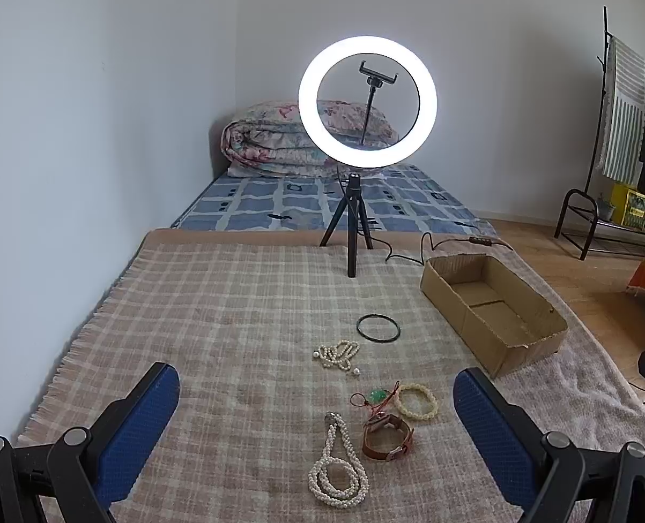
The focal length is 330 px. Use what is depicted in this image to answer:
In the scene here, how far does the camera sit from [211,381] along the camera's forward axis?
39.6 centimetres

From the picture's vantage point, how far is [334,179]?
1.377m

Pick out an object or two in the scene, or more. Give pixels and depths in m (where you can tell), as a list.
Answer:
- doubled pearl necklace [338, 466]
- checked blanket [216, 343]: 0.460 m
- brown strap [387, 437]: 0.341 m

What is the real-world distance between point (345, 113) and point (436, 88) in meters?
0.776

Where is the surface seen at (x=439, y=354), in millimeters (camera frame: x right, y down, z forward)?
(176, 138, 459)

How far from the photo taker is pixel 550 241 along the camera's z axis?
177.4 centimetres

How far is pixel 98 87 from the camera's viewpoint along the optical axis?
17.42 inches

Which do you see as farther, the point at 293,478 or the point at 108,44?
the point at 108,44

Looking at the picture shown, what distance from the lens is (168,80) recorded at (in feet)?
2.456

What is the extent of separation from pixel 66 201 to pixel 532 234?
2289 mm

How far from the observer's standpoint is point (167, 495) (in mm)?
249

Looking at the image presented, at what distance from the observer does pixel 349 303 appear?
22.49 inches

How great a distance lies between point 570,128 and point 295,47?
1881 mm

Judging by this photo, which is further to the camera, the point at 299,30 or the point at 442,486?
the point at 299,30

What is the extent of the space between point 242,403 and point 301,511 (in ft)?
0.516

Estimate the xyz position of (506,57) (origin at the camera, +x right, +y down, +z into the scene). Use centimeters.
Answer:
(112.4, -124.8, 149.4)

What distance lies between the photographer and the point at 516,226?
194.7 cm

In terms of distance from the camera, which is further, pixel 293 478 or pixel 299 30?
pixel 299 30
